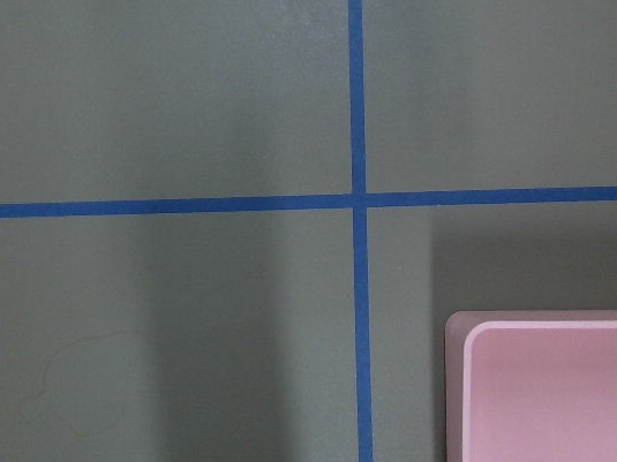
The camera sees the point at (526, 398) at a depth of 36.4 cm.
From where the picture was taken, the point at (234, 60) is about 38.5 cm away.
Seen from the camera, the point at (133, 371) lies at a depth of 38.9 cm.
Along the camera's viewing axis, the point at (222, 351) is 38.5 cm out.
